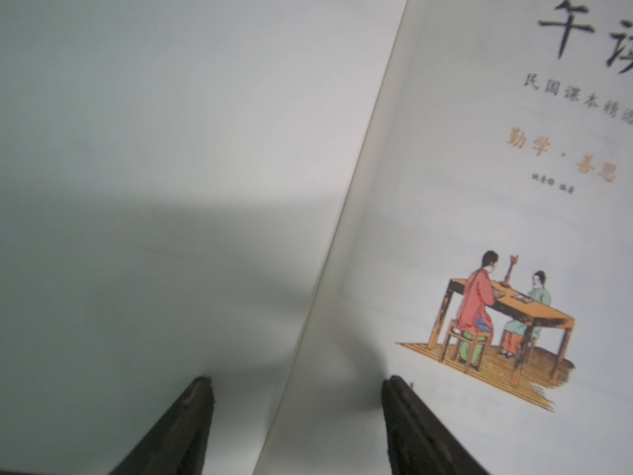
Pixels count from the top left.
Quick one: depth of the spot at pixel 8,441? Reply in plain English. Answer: That's 3.0 in.
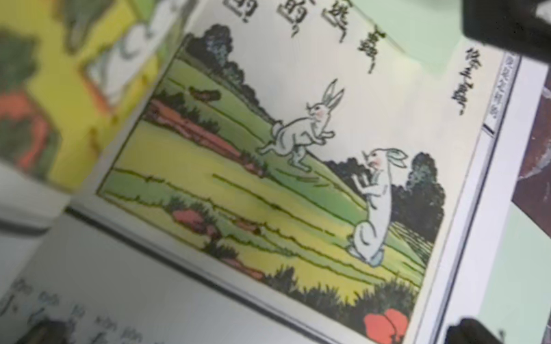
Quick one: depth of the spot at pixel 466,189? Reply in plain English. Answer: That's 6.7 in.
